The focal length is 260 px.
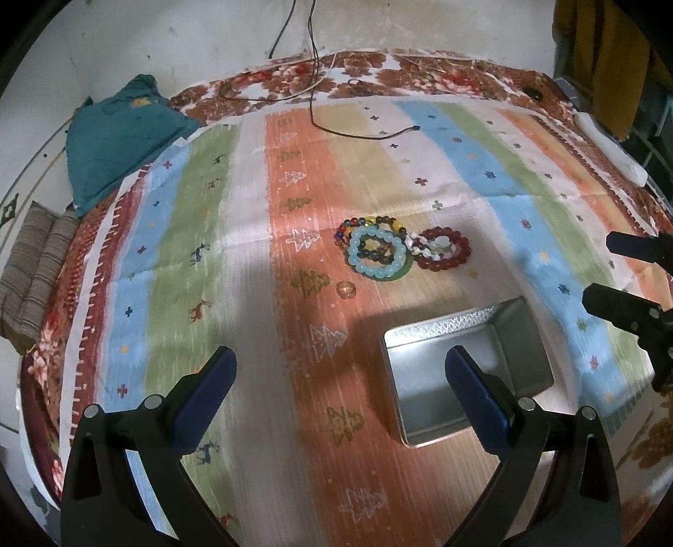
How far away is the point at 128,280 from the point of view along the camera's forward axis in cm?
29.5

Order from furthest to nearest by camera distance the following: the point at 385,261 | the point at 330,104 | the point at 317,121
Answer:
the point at 330,104
the point at 317,121
the point at 385,261

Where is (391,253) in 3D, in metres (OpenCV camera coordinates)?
(0.058, -0.028, 0.290)

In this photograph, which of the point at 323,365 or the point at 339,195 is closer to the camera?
the point at 323,365

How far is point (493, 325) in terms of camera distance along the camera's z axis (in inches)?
9.28

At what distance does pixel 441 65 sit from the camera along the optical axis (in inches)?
24.65

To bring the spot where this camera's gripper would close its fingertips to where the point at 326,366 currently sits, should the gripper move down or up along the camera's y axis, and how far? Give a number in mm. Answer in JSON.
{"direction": "down", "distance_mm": 47}

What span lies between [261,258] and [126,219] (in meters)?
0.347

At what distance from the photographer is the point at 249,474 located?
17.3 cm

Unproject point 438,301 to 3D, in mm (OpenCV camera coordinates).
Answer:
(106, 25, 268)

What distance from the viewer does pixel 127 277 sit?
0.297 m

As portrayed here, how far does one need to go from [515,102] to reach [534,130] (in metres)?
0.222

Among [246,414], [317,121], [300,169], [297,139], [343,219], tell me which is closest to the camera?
[246,414]

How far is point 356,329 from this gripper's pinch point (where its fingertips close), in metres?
0.123

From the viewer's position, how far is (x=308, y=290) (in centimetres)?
27.6

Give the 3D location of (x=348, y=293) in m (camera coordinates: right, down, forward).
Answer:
(0.007, 0.017, 0.273)

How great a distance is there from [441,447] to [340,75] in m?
0.881

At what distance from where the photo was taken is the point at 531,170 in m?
0.393

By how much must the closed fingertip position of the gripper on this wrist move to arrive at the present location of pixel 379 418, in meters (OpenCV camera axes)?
(0.035, 0.091, 0.076)

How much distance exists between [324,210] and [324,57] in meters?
0.721

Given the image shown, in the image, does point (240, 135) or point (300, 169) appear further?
point (240, 135)

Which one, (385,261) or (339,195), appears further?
(339,195)

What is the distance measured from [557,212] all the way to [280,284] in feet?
1.567

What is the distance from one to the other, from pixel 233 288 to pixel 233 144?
1.144ft

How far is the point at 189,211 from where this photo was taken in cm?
35.6

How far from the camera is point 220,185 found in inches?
15.01

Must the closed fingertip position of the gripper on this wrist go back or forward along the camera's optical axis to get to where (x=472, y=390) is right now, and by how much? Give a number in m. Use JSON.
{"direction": "back", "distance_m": 0.049}
